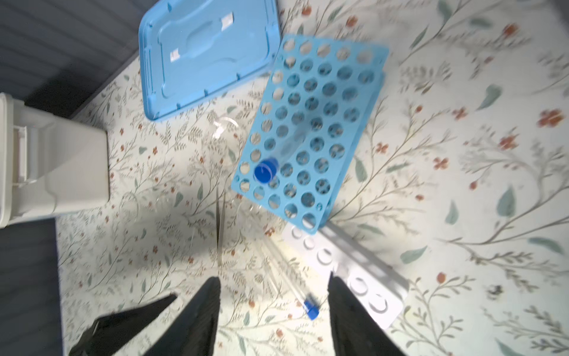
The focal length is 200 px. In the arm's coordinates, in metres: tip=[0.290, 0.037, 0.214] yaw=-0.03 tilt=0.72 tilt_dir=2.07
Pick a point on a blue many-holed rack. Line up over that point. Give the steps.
Blue many-holed rack: at (324, 84)
Where the gripper would land: (325, 236)
Error right in the picture ≈ 0.010 m
Error up in the picture ≈ 0.163 m
Picture right, in the arm's axes = (cos(yaw), sin(yaw)) = (cos(-0.03), sin(-0.03)) = (1.000, -0.030)
Picture up, in the arm's axes = (-sin(yaw), cos(yaw)) = (0.030, 1.000)
Move = error right * picture right + error up * picture up = 0.010 * (1.000, -0.030) + 0.163 * (0.030, 1.000) = (0.015, 0.163) m
Target = tip + move = (0.290, 0.037) + (0.015, 0.163) = (0.305, 0.200) m
Length of the move = sqrt(0.015^2 + 0.163^2) = 0.164 m
Already lined up (within 0.02 m)? 0.164 >= 0.02, so no
